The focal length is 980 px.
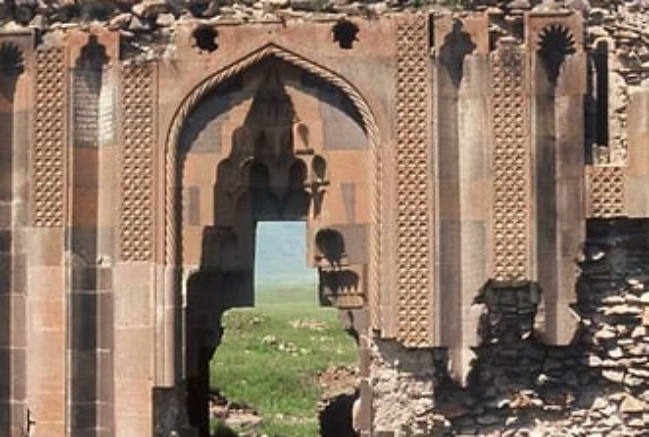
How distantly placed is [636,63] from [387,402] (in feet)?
12.0

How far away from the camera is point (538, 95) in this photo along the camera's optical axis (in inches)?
334

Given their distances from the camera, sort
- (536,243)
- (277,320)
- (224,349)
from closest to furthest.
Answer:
(536,243) → (224,349) → (277,320)

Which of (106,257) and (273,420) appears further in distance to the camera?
(273,420)

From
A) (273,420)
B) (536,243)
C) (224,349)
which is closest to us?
(536,243)

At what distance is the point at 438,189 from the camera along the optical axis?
27.8ft

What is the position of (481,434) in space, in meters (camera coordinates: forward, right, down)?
(8.39, 1.36, 1.87)

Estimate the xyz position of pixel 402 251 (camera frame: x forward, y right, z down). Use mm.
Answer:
(8440, 680, 290)

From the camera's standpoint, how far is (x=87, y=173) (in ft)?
29.1

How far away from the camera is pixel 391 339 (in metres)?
8.43

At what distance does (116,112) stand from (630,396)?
17.0 feet

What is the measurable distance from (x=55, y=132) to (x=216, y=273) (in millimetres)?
1990

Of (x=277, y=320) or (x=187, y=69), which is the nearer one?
(x=187, y=69)

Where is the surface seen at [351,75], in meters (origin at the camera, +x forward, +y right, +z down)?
(8.65, 0.24, -1.26)

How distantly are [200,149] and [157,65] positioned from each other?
85cm

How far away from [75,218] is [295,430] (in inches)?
261

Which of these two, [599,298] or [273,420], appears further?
[273,420]

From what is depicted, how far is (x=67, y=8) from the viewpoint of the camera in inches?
362

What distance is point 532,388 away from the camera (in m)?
8.41

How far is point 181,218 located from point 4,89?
6.77 feet

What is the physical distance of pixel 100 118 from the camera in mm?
8946

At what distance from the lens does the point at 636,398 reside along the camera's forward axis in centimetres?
830

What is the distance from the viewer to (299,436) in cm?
1383
